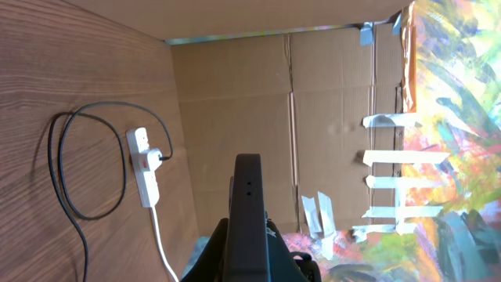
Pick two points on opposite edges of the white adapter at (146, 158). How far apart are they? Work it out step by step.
Real span ~ 20.3 cm
Endpoints: (140, 127), (156, 202)
Span in the image = sqrt((156 - 140)**2 + (202 - 127)**2) = 77 px
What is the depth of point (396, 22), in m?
0.882
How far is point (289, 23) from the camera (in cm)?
78.9
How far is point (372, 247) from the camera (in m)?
1.085
